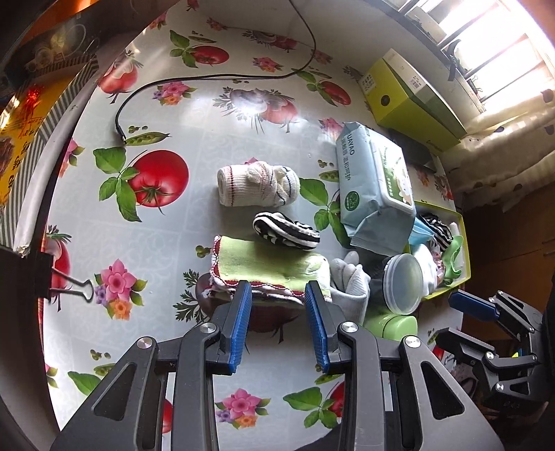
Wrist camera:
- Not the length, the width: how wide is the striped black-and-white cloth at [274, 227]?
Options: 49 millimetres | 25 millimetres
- 25 millimetres
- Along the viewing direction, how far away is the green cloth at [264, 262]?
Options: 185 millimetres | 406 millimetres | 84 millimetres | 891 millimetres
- 185 millimetres
